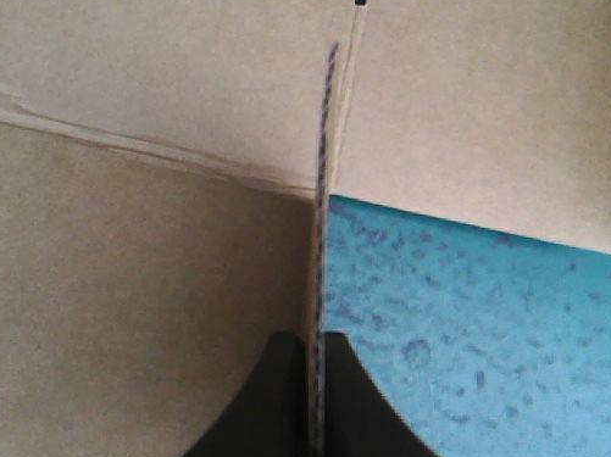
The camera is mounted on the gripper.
Of the spot at <304, 131> and the spot at <601, 77>, the camera is farther from the spot at <601, 77>.
distance from the spot at <378, 263> to the spot at <601, 77> is roughly 0.11 m
The spot at <431, 430> has a depth from the camera of 0.20 m.
The camera depth at the spot at <579, 440> is 0.21 m.
As the crow flies, the spot at <579, 440> to the spot at <304, 131> is 0.14 m.
